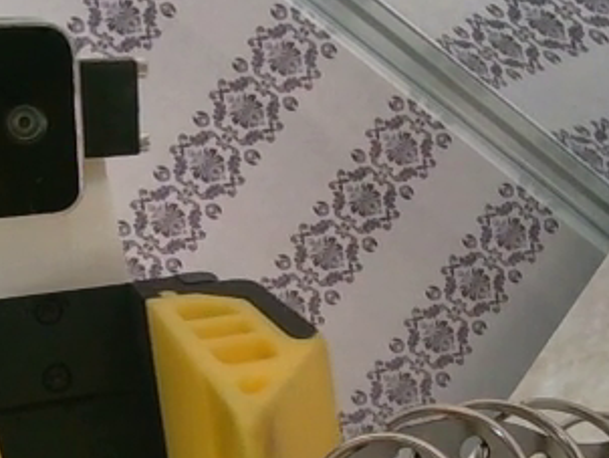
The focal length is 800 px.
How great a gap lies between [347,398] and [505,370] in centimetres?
15.2

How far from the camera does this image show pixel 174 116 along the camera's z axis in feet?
2.31

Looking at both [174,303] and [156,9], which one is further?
[156,9]

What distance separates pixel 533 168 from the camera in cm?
75.6

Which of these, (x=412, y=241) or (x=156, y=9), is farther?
(x=412, y=241)

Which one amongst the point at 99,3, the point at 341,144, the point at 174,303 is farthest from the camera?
the point at 341,144

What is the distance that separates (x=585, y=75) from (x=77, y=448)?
0.54m

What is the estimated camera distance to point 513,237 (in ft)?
2.54

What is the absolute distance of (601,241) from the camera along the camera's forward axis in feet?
2.56

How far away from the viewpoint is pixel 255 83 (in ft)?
2.36

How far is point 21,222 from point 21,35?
4.1 centimetres

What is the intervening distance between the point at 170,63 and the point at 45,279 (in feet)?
1.81

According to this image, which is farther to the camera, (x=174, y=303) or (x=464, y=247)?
(x=464, y=247)

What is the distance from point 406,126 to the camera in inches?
29.51

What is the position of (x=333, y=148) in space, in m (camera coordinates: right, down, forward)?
(0.025, -0.072, 0.735)

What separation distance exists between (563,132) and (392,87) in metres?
0.15

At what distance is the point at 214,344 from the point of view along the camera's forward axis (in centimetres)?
13.8

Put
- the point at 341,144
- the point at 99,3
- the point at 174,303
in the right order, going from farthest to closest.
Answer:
the point at 341,144, the point at 99,3, the point at 174,303

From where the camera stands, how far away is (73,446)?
0.17 m

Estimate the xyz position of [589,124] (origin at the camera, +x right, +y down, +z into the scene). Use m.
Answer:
(0.231, -0.084, 0.681)

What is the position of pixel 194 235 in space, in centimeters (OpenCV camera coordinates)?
(-9.9, 0.6, 70.7)

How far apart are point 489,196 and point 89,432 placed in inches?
25.20

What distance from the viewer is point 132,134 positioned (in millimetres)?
190
